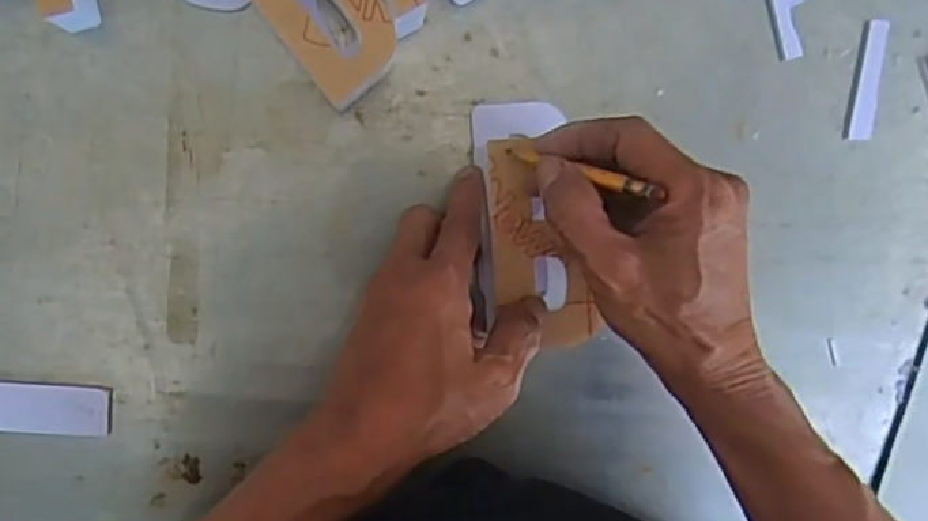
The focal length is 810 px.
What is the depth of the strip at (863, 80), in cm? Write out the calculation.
Edge pixels: (878, 18), (856, 141)
Physical size: about 6.9 cm
Size in the image = sqrt((878 - 856)^2 + (141 - 18)^2) = 125 px
Distance from the camera = focal length * physical size / size in the image = 810 * 6.9 / 125 = 44.7 cm
